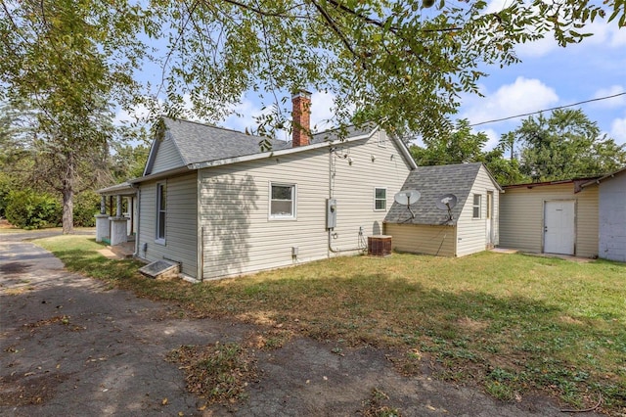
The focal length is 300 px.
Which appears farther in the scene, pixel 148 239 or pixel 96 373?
pixel 148 239

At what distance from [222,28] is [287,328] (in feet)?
18.2

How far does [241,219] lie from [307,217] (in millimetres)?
2375

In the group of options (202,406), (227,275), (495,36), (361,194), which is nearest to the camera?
(202,406)

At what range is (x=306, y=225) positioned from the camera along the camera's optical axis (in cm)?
972

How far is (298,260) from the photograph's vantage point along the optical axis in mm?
9516

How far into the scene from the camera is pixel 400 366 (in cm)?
341

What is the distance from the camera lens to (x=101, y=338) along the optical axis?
13.8 feet

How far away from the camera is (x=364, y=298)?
609cm

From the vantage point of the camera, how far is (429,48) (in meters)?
3.79

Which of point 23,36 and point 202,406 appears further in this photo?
point 23,36

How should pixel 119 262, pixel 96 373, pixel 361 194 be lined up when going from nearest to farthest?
pixel 96 373, pixel 119 262, pixel 361 194

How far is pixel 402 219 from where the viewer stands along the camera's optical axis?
39.9 feet

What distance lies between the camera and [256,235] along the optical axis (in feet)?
27.8

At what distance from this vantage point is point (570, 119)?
30750 mm

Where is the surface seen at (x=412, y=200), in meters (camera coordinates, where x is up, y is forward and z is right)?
(0.32, 11.63, 3.86)

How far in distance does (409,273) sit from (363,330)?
4.26m

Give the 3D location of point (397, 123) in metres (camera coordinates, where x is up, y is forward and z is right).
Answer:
(1.45, 5.12, 1.45)

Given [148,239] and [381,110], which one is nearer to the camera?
[381,110]

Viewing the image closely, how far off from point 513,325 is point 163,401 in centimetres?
483

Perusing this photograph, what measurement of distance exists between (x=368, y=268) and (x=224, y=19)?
23.2ft

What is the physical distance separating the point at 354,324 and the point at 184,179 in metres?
5.96

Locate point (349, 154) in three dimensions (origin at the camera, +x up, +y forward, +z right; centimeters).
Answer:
(202, 1115, 137)
